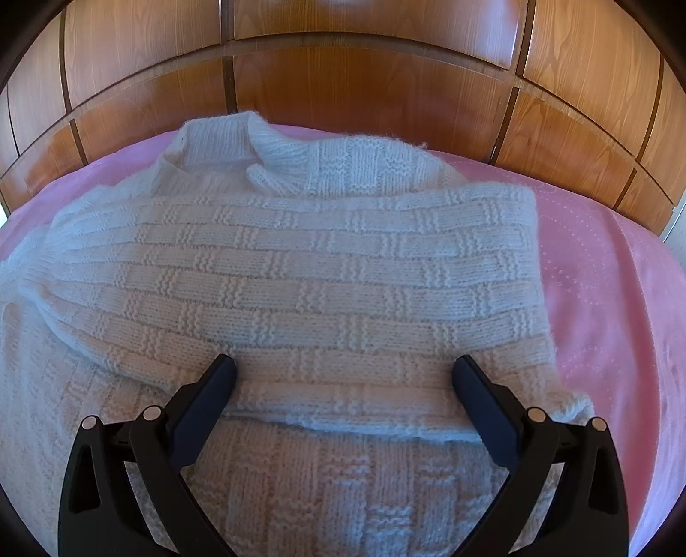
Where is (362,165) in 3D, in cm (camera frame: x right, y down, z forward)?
(1.3, -7.5, 15.0)

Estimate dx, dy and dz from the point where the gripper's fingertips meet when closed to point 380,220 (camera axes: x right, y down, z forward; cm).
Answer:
(2.0, -7.3, 1.1)

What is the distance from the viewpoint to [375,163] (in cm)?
14.9

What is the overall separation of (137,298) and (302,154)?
135 millimetres

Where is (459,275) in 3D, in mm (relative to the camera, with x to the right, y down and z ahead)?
(58, -6, 121)

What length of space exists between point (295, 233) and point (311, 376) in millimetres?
76

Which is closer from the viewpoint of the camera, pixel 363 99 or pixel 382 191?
pixel 382 191

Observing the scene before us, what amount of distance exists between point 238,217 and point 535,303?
0.170 meters

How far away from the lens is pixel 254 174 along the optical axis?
0.164 meters

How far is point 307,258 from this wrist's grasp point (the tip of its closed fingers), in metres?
0.054

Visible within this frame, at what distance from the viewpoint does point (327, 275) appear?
0.414 ft

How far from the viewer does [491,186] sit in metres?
0.132

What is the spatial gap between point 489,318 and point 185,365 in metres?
0.142

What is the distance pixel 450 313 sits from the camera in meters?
0.115

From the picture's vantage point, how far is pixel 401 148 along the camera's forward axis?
14.8cm

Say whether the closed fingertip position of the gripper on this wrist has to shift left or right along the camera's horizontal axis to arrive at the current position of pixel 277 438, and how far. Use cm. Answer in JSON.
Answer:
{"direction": "left", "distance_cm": 2.6}

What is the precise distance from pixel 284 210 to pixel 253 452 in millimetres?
126

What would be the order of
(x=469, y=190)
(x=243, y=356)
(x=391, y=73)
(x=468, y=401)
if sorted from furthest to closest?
(x=391, y=73)
(x=469, y=190)
(x=243, y=356)
(x=468, y=401)

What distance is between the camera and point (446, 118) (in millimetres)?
288

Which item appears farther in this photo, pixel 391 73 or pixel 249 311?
pixel 391 73

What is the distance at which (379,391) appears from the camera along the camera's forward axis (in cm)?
9.7

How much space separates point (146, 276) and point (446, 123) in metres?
0.380

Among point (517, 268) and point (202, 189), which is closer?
point (517, 268)

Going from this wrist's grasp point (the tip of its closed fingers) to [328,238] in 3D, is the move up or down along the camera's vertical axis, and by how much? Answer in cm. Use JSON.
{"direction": "up", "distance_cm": 6.2}

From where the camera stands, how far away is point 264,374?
0.334ft

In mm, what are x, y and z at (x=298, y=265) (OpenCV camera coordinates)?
(-22, -11, 129)

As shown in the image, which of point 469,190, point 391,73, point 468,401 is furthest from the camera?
point 391,73
